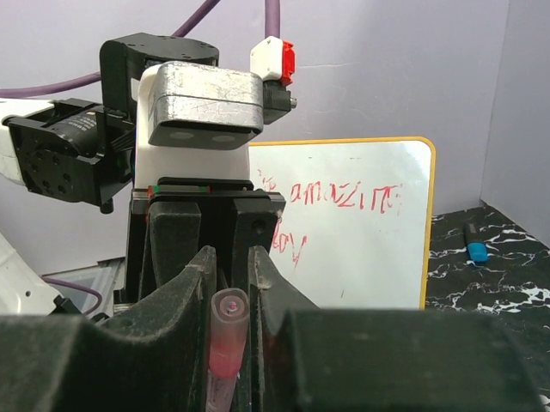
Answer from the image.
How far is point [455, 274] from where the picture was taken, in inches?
The camera is 24.6 inches from point [455, 274].
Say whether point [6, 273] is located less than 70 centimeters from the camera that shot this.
yes
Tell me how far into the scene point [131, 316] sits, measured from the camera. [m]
0.075 meters, roughly.
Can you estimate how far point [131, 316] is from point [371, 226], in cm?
The distance is about 46.8 centimeters.
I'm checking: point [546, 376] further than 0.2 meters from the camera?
yes
